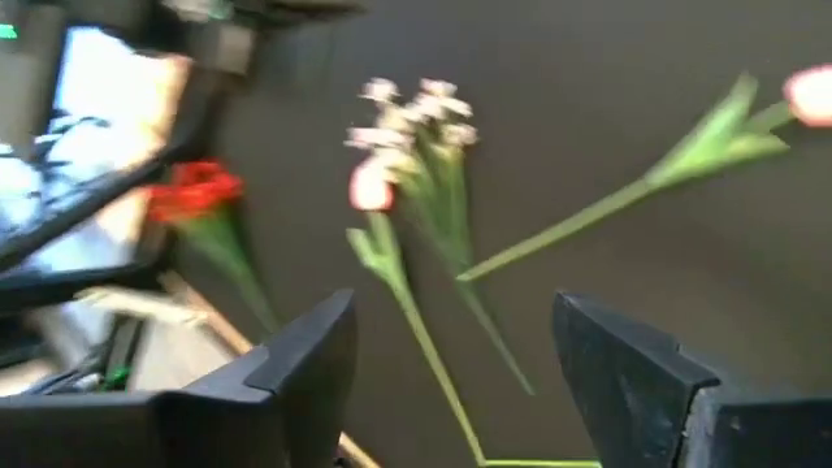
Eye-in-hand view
Give me the side offset to the blossom at column 807, row 89, measured from the fingertips. Answer in a sentence.
To be in line with the blossom at column 807, row 89, the fingertips should slide 10.6 inches right.

What's the approach-axis offset to the blossom at column 807, row 89 from the fingertips? Answer in a sentence.
To be level with the blossom at column 807, row 89, the gripper must still advance 9.0 inches.

